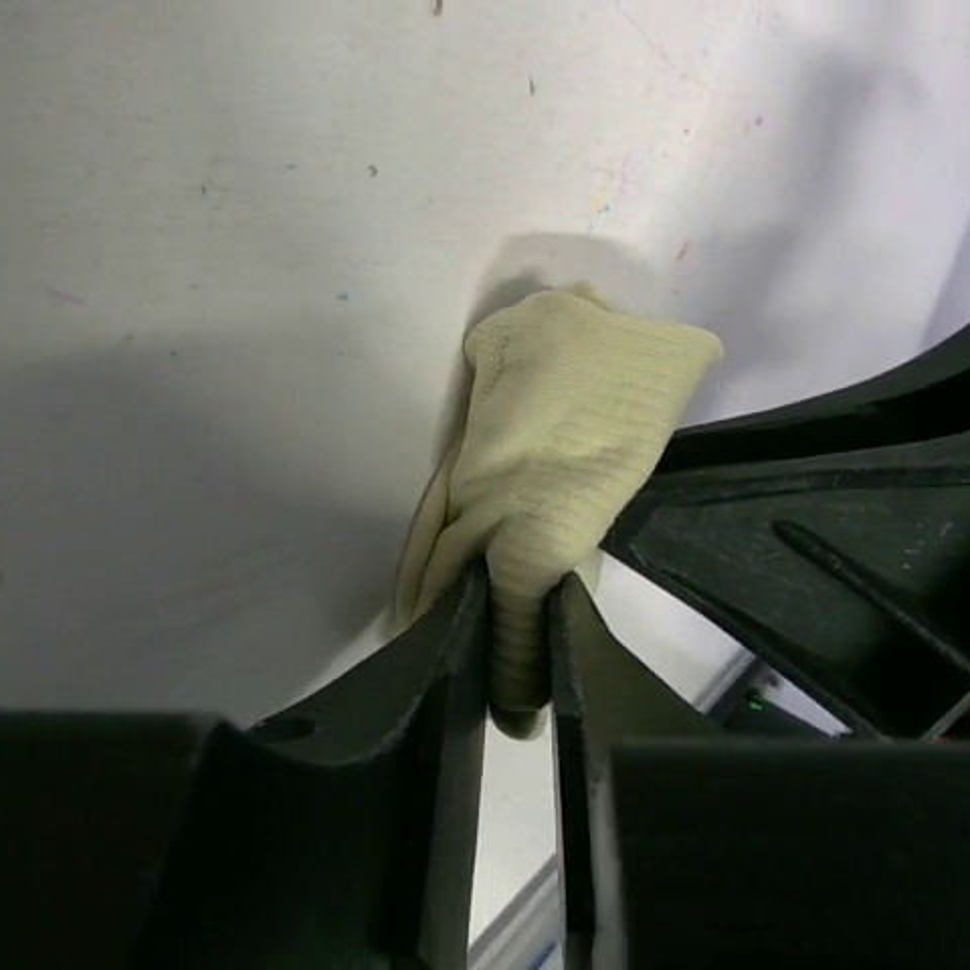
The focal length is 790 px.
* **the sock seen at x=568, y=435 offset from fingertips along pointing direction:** 1.4 centimeters
